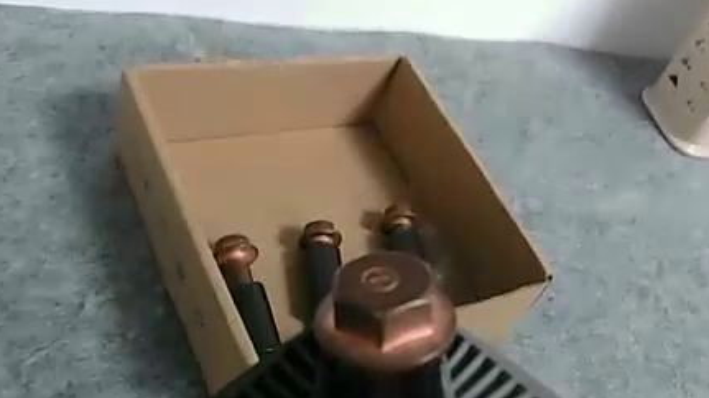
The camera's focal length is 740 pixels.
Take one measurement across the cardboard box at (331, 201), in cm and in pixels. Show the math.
True size: about 16.0 cm
Endpoints: (150, 234), (484, 174)
Apparent size = sqrt((484 - 150)^2 + (234 - 174)^2) = 339 px
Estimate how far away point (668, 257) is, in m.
0.467
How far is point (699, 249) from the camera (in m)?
0.484
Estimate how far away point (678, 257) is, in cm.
47.0
